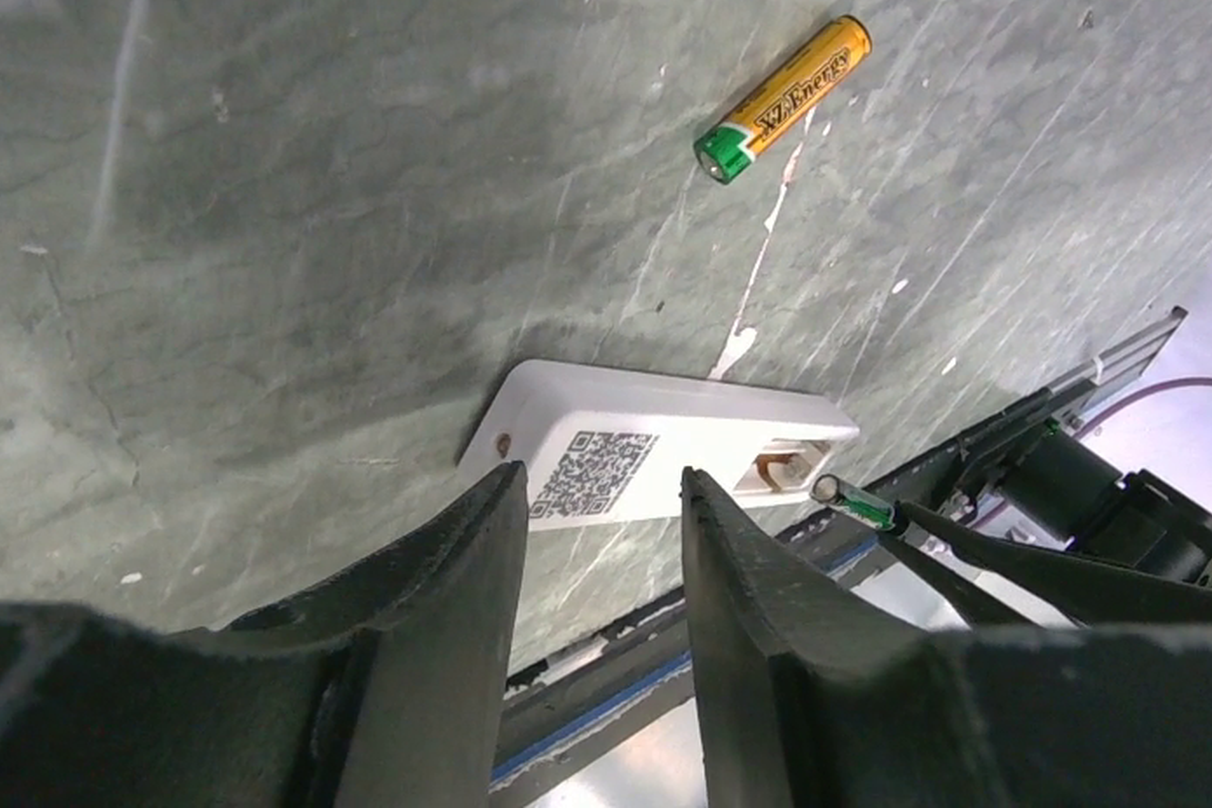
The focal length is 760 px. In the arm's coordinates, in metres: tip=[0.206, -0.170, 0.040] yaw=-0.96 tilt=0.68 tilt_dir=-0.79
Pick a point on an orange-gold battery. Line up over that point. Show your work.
Orange-gold battery: at (790, 91)
Spot straight below the gripper: (565, 443)
Offset right in the image ~ 0.064 m
Offset up in the image ~ 0.054 m
Image right, in the arm's axes = (cos(yaw), sin(yaw)) = (cos(-0.96), sin(-0.96)) = (0.574, -0.819)
Image up, in the arm's axes = (-sin(yaw), cos(yaw)) = (0.819, 0.574)
Move = offset right * image right + offset up * image up = 0.064 * (0.574, -0.819) + 0.054 * (0.819, 0.574) = (0.081, -0.021) m
Target = tip + move = (0.206, -0.170) + (0.081, -0.021) = (0.287, -0.191) m
Distance to move = sqrt(0.081**2 + (-0.021)**2) = 0.084 m
Lined up already (within 0.02 m)? 0.084 >= 0.02, so no
